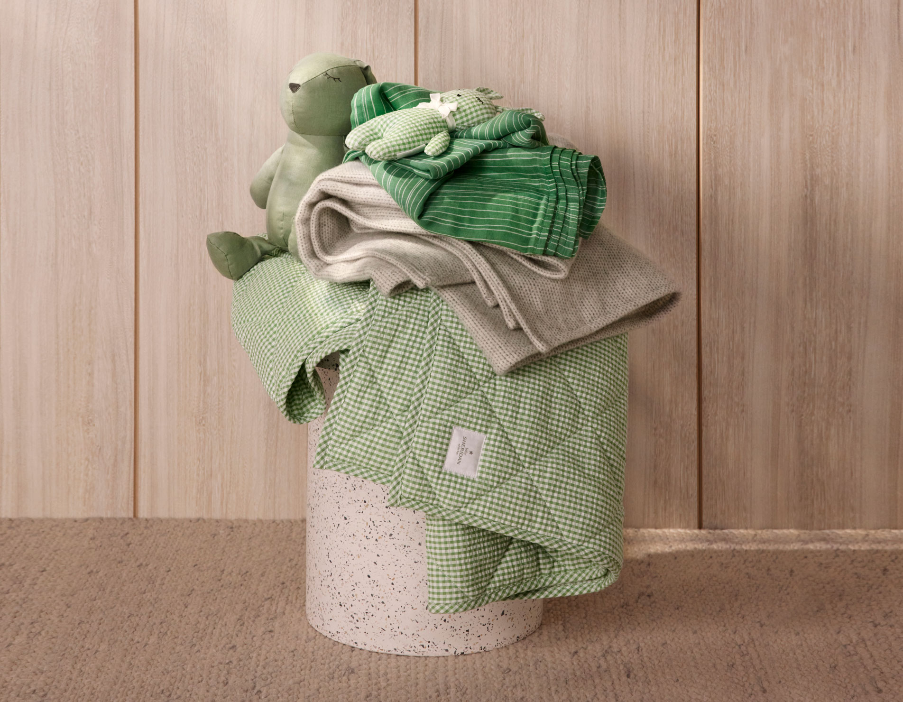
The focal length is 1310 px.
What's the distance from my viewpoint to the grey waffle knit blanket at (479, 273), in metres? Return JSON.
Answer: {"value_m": 1.60}
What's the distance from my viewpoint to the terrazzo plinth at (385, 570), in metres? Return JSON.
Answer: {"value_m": 1.71}
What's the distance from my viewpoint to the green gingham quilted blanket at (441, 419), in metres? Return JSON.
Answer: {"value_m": 1.58}
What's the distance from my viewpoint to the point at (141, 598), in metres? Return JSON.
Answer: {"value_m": 1.89}
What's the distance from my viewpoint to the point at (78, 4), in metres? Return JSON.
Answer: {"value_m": 2.14}
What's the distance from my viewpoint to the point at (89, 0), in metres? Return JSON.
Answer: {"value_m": 2.14}
